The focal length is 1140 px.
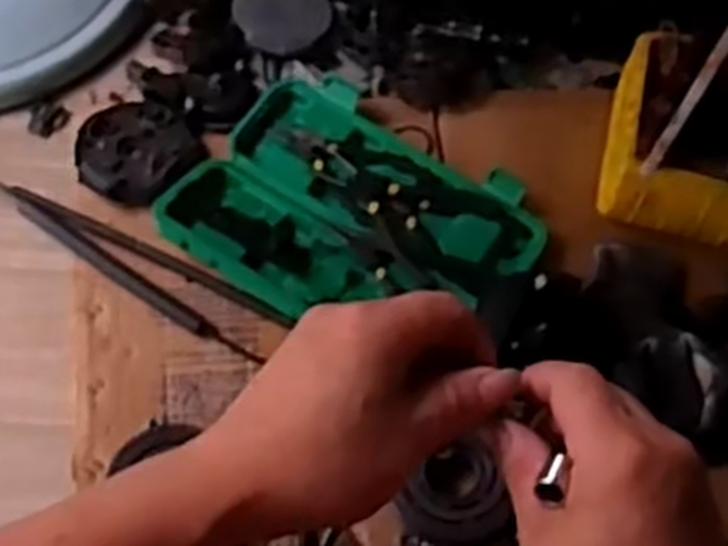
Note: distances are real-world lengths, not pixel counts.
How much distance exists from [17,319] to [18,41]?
0.930 ft

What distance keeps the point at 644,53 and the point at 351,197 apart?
0.301 m

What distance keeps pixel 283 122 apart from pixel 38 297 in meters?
0.270

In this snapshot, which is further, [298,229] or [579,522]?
[298,229]

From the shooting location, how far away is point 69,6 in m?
1.137

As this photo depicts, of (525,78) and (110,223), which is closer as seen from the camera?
(110,223)

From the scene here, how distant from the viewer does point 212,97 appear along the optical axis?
109.3 centimetres

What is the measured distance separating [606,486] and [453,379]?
2.90 inches

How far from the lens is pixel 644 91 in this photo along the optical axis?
3.351 feet

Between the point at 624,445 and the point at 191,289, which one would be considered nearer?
the point at 624,445

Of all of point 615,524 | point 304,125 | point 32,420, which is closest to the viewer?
point 615,524

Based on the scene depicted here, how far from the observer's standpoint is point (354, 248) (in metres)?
1.005

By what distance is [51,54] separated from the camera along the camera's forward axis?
1.125 m

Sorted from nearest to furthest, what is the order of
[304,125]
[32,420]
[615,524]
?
[615,524] < [32,420] < [304,125]

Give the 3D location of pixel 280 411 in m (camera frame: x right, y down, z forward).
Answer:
(-0.029, 0.049, 0.406)

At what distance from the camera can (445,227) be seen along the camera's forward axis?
40.73 inches

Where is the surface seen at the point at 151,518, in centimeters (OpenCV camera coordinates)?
(-7.1, 8.2, 38.7)

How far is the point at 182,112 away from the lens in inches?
42.73

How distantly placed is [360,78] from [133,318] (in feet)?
1.045

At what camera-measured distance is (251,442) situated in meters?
0.402

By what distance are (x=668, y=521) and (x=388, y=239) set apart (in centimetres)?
63.0

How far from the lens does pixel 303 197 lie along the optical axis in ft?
3.439

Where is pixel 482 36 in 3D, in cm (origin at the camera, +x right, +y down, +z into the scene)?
(11.8, -23.4, 114.8)
